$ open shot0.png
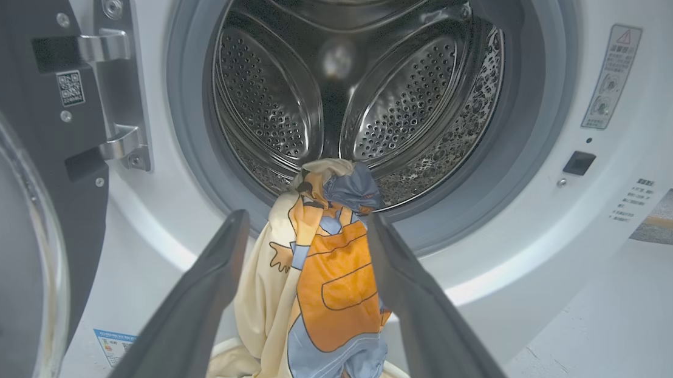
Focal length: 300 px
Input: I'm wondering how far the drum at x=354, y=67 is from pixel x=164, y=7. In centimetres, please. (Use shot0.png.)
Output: 43.3 cm
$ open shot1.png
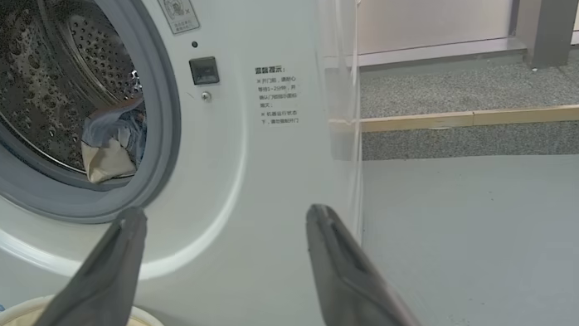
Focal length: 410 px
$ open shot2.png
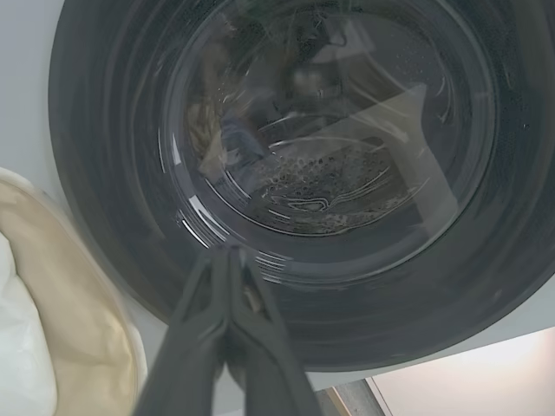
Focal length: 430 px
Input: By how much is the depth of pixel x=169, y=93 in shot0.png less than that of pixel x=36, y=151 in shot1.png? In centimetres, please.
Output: 29.5 cm
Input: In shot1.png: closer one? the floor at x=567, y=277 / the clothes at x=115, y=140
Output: the clothes
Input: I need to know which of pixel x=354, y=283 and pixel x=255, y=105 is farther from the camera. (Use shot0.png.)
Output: pixel x=255, y=105
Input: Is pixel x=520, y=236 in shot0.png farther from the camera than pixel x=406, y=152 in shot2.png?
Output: nope
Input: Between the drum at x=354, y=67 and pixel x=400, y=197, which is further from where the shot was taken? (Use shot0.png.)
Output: the drum at x=354, y=67
